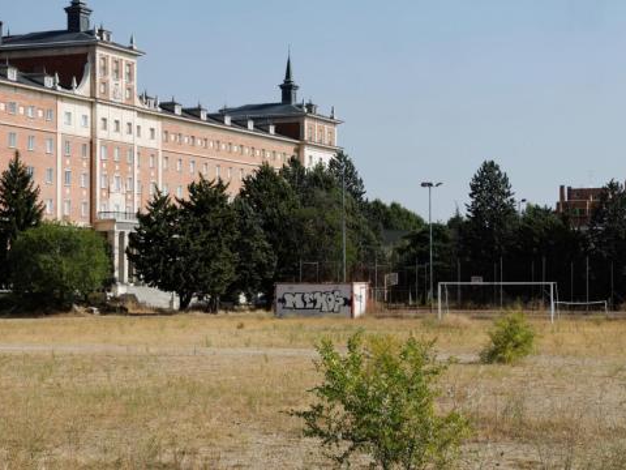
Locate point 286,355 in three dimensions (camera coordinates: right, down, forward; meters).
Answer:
(-0.82, 3.71, 38.47)

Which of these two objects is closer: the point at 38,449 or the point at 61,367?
the point at 38,449

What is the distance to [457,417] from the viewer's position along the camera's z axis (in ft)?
45.7

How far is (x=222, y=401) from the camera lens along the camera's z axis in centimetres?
2410

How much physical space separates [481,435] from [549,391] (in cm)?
768

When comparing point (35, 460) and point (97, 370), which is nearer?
point (35, 460)

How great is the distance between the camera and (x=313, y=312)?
80.0m

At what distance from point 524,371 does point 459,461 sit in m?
16.1

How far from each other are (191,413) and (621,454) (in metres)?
8.76

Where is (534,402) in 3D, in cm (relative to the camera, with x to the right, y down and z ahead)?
(426, 323, 2396)

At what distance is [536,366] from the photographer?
3367 centimetres

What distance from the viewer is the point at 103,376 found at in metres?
30.4

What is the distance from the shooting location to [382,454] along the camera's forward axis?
14.2 m

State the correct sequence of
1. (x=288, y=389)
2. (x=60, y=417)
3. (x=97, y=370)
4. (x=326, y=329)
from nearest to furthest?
(x=60, y=417), (x=288, y=389), (x=97, y=370), (x=326, y=329)

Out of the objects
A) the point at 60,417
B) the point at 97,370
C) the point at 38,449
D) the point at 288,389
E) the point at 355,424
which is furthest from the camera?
the point at 97,370

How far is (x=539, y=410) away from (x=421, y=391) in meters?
9.02

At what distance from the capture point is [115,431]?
19807 millimetres

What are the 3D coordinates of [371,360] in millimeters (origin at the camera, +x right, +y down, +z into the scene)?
(753, 1634, 16205)

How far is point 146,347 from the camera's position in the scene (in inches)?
1704

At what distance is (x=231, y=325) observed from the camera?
63.6 m

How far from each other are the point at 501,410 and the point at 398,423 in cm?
875

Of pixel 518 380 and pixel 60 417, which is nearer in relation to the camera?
pixel 60 417

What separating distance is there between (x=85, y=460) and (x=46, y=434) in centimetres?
271
